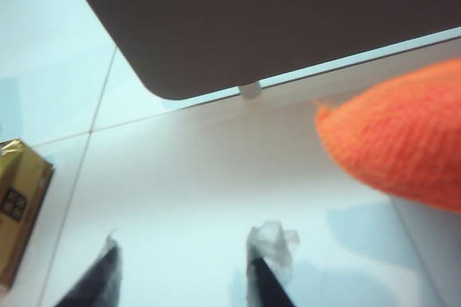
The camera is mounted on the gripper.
1. Report the distance the gold box located at <1, 208> lies ahead of the fingertips along the gripper's heading. Report lengths in m.
Approx. 0.18 m.
2. What lateral offset separates the gold box located at <1, 208> from the gripper's fingertips in m?
0.19 m to the left.
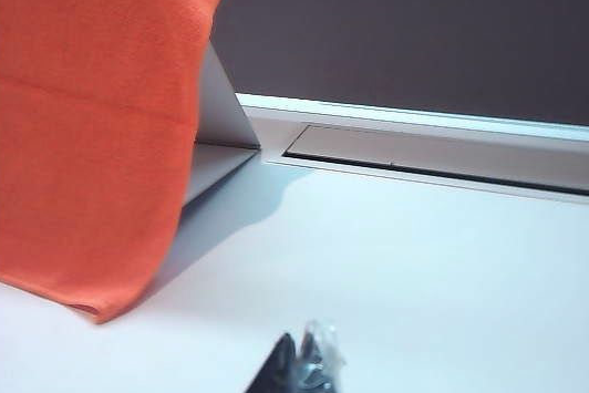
3. Report the distance the cloth located at <86, 104> lies ahead of the fingertips along the gripper's heading. Report lengths in m.
Approx. 0.25 m.
4. What lateral offset separates the cloth located at <86, 104> from the gripper's fingertips in m?
0.18 m to the left.
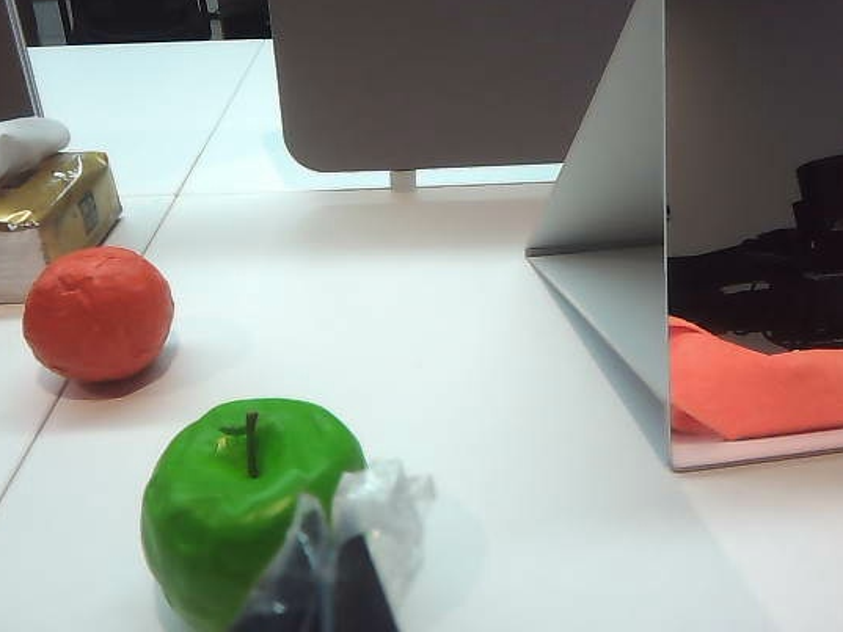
5. Report the distance the green apple located at <237, 508> lies ahead of the fingertips along the gripper's heading. Report lengths in m.
Approx. 0.09 m.
6. What lateral offset separates the green apple located at <237, 508> from the gripper's fingertips in m?
0.04 m to the left.
